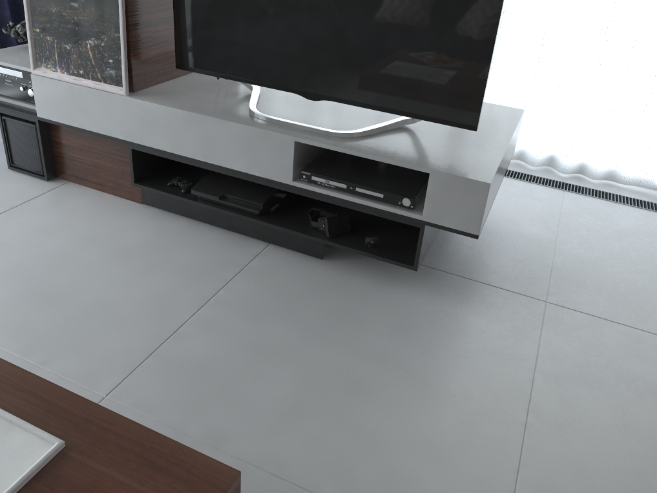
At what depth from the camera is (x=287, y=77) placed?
82.2 inches

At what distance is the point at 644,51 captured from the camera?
274 centimetres

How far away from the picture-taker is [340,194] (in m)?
1.99

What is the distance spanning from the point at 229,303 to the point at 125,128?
87 centimetres

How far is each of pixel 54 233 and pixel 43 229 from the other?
6 cm

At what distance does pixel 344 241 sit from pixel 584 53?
175cm

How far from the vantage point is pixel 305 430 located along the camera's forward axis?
5.06 feet

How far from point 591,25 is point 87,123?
2439 millimetres

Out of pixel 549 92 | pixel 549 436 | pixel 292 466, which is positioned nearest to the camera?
pixel 292 466

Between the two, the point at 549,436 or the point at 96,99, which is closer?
the point at 549,436

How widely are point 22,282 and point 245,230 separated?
81 cm

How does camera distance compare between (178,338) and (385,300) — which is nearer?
(178,338)

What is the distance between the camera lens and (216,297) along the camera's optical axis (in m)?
1.98

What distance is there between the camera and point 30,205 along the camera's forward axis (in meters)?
2.41

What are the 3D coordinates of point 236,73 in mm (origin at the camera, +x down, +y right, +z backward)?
(-670, -360, -2170)

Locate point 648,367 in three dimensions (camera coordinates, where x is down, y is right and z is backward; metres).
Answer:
(0.38, 1.01, -1.85)

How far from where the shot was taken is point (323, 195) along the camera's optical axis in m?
2.02

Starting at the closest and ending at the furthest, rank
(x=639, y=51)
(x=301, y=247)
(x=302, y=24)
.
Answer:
1. (x=302, y=24)
2. (x=301, y=247)
3. (x=639, y=51)

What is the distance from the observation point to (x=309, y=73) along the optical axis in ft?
6.70

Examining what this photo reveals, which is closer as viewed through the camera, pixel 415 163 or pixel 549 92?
pixel 415 163

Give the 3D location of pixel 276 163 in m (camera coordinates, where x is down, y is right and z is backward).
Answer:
(-0.30, -0.19, -2.04)

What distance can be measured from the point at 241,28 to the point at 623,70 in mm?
1935

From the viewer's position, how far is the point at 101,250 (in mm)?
2169
